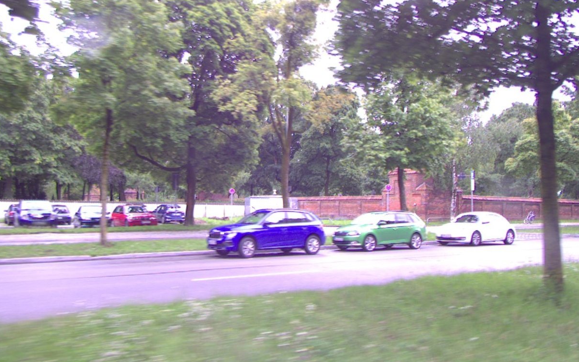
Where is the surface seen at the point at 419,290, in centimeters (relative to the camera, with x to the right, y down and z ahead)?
(184, 150, 683)

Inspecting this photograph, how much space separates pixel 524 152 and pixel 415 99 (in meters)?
13.0

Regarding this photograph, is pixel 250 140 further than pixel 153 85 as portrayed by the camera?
Yes

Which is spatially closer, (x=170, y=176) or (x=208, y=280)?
(x=208, y=280)

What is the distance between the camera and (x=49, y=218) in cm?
2262

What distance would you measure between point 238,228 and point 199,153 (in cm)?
1137

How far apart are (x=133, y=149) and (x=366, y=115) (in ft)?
42.9

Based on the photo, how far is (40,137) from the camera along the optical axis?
1694 inches

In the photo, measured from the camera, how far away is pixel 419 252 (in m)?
15.3

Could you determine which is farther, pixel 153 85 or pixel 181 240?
pixel 181 240

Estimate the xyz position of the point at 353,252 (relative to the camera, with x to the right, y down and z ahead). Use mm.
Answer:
(2003, 2183, 15059)

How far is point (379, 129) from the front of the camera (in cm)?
2641

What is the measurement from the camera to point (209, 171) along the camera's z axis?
2799 cm

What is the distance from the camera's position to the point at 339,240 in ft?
59.0

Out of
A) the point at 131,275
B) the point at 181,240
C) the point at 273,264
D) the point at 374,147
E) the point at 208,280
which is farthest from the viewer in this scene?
the point at 374,147

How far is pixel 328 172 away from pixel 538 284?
60.1m

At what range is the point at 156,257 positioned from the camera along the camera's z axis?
13491 millimetres

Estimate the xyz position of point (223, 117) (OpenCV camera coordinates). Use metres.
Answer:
(-4.00, -3.64, 28.15)

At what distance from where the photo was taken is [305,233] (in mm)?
16368

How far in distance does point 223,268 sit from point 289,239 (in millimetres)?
5474

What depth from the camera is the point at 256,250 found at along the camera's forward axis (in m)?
16.4

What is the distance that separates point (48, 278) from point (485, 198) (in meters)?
41.2

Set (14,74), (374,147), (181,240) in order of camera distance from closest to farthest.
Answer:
1. (14,74)
2. (181,240)
3. (374,147)
